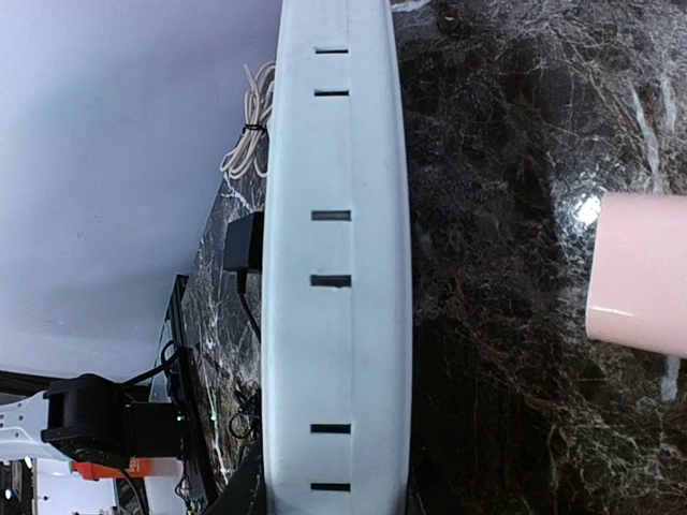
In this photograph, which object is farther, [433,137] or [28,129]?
[28,129]

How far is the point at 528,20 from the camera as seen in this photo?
104 millimetres

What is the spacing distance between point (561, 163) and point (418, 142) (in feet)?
0.217

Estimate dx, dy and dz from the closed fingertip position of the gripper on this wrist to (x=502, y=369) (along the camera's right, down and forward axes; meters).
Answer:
(0.052, -0.017, 0.009)

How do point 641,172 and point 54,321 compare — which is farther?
point 54,321

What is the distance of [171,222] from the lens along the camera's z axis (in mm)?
438

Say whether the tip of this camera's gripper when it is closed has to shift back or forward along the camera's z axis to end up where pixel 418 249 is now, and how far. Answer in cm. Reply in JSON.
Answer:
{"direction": "forward", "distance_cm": 4.7}

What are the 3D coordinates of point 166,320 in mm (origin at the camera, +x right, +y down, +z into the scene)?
(-252, 94, 512)

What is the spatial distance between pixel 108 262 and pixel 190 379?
203 millimetres

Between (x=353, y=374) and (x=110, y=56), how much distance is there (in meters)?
0.390

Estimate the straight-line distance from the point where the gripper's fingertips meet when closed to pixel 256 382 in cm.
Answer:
15.9

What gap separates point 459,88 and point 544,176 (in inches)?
2.18

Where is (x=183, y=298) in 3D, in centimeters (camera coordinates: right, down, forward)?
(-19.6, 5.3, 45.1)

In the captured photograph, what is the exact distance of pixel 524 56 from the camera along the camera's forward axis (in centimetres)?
10.6

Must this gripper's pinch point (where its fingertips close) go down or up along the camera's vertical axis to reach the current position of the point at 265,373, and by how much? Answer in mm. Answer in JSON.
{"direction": "up", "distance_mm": 30}

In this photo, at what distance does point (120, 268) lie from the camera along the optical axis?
451 mm

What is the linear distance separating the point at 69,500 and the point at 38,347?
119.15 inches

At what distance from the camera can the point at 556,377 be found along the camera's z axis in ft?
0.287

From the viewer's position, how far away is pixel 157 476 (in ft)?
1.732

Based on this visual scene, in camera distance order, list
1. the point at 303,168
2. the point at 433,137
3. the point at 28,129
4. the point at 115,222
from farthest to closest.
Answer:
1. the point at 115,222
2. the point at 28,129
3. the point at 433,137
4. the point at 303,168

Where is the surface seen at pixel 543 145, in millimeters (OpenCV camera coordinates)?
(67, -36, 100)

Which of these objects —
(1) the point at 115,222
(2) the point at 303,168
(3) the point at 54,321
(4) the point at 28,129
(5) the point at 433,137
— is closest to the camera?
(2) the point at 303,168

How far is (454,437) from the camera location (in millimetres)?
111

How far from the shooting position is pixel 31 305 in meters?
0.416

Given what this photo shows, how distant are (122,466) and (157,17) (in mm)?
451

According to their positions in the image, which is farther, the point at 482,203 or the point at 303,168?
the point at 482,203

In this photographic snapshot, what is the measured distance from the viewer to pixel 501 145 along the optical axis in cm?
11.3
